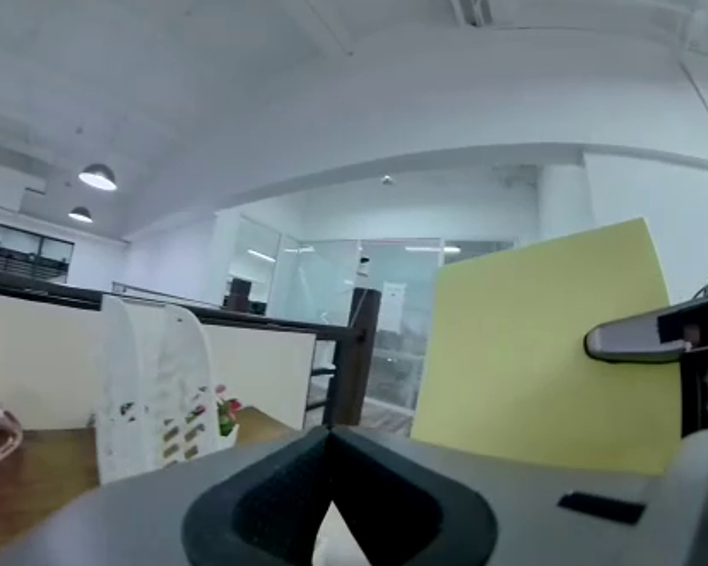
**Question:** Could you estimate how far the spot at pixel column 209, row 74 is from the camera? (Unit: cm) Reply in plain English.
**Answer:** The depth of the spot at pixel column 209, row 74 is 223 centimetres.

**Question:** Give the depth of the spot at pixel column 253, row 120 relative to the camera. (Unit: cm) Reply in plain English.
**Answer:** Looking through the camera, the spot at pixel column 253, row 120 is about 256 centimetres away.

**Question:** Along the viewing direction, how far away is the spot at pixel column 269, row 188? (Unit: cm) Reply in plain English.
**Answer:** The depth of the spot at pixel column 269, row 188 is 231 centimetres.

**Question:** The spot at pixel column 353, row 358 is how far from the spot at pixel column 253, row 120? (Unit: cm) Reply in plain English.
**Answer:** In the real scene, the spot at pixel column 253, row 120 and the spot at pixel column 353, row 358 are separated by 279 centimetres, point to point.

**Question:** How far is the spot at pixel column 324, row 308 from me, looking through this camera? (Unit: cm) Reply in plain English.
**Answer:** The distance from the camera to the spot at pixel column 324, row 308 comes out to 407 centimetres.

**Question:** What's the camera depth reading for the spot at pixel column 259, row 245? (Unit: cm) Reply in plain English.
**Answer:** From where the picture was taken, the spot at pixel column 259, row 245 is about 400 centimetres away.

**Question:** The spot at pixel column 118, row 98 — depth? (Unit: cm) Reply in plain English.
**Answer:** In camera coordinates, the spot at pixel column 118, row 98 has a depth of 217 centimetres.

